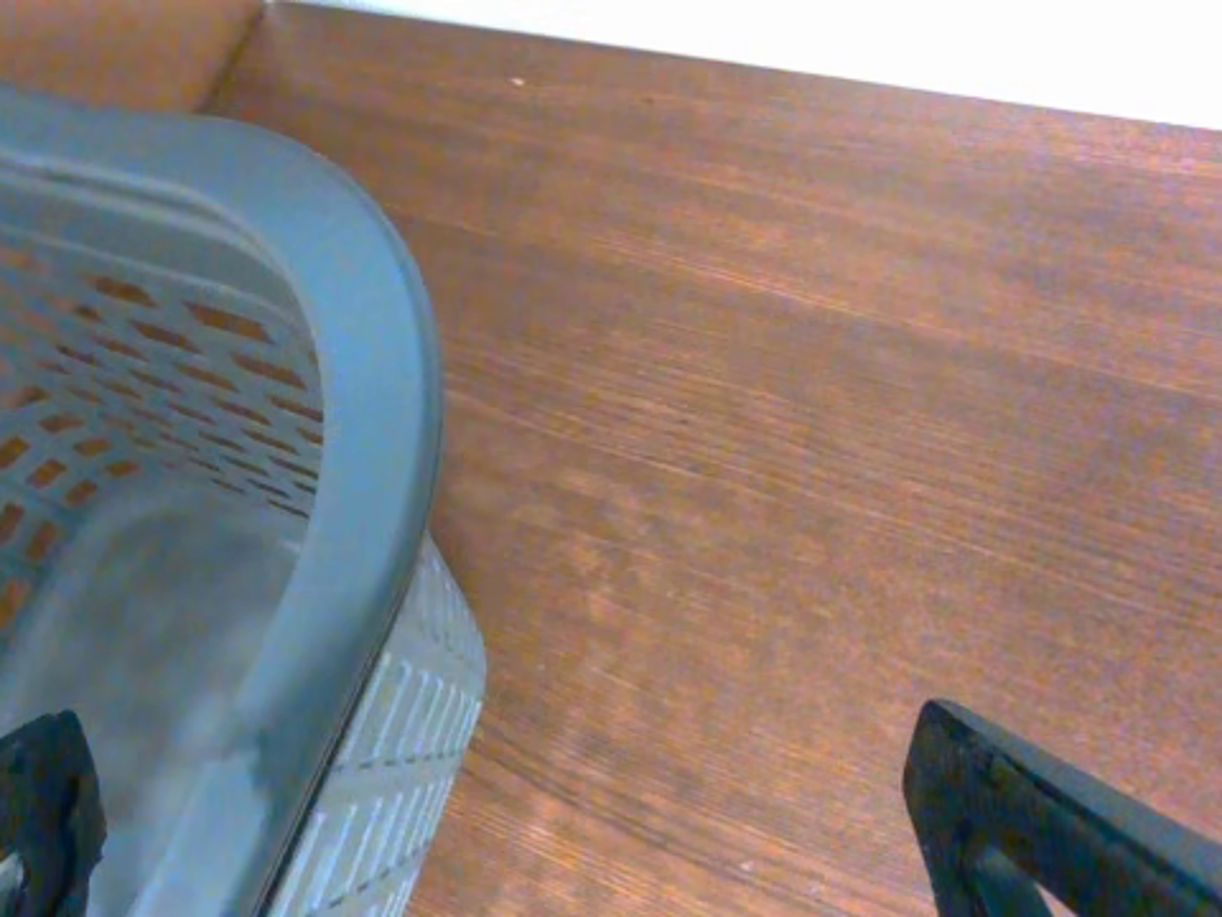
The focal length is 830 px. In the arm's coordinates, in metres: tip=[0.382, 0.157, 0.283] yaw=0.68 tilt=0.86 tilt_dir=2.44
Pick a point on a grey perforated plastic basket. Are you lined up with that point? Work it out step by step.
Grey perforated plastic basket: pixel (42, 296)
Where the gripper would land if it went straight down: (645, 786)
Error right in the picture ≈ -0.157 m
Error up in the picture ≈ 0.131 m
Picture right, in the arm's axes = (cos(yaw), sin(yaw)) = (cos(0.68), sin(0.68)) = (0.778, 0.629)
Picture up, in the arm's axes = (-sin(yaw), cos(yaw)) = (-0.629, 0.778)
Move = error right × picture right + error up × picture up = -0.157 × (0.778, 0.629) + 0.131 × (-0.629, 0.778) = (-0.205, 0.003) m
Target = tip + move = (0.382, 0.157) + (-0.205, 0.003) = (0.177, 0.160) m
Length of the move = √((-0.205)² + 0.003²) = 0.205 m
Lined up (within 0.02 m)? 0.205 ≥ 0.02, so no
